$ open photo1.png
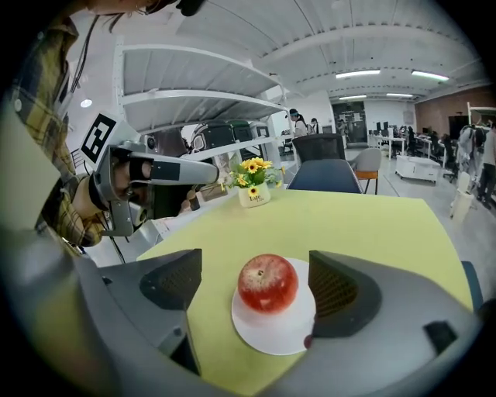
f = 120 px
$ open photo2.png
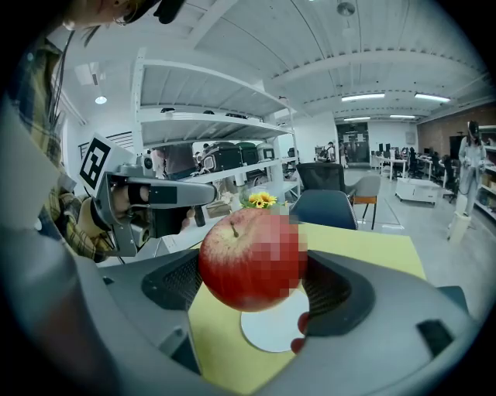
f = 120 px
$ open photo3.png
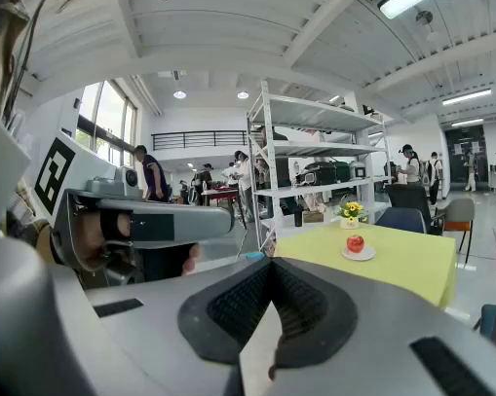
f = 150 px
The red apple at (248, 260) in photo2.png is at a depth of 6.0 centimeters.
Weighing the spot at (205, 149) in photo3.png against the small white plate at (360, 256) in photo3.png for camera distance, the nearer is the small white plate at (360, 256) in photo3.png.
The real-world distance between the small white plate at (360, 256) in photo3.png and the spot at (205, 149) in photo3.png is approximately 701.9 centimeters.
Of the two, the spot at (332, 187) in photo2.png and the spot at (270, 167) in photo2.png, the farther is the spot at (270, 167) in photo2.png.
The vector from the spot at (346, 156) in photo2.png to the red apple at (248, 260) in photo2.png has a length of 660.2 centimeters.
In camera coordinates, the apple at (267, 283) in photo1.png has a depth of 11.3 centimeters.
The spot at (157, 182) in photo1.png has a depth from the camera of 10.8 centimeters.
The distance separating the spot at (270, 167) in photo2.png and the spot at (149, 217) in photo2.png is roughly 230.5 centimeters.
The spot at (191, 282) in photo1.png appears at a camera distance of 6.9 centimeters.
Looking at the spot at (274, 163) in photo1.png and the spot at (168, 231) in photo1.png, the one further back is the spot at (274, 163) in photo1.png.
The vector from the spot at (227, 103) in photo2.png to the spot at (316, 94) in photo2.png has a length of 334.4 centimeters.
